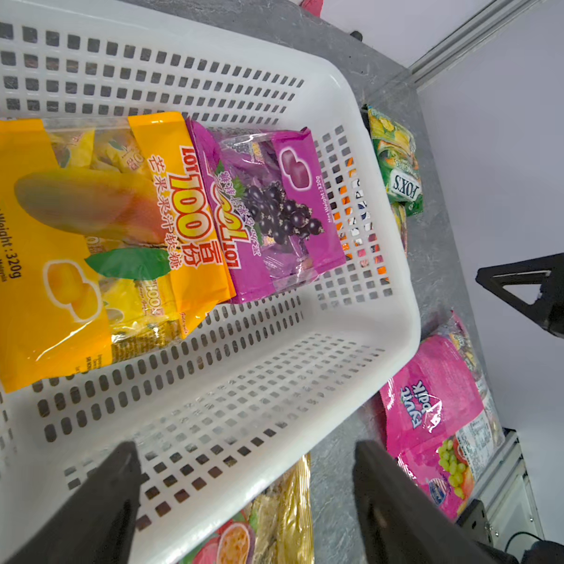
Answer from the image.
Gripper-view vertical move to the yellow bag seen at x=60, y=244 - Up
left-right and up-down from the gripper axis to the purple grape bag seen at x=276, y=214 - 3 cm right, 1 cm up
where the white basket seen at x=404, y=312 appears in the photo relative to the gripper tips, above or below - Above
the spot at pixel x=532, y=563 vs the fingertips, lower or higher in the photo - Lower
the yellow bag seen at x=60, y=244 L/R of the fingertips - Left
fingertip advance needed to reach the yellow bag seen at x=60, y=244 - 10 cm
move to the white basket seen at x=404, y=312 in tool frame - 15 cm right, 8 cm down, 19 cm forward
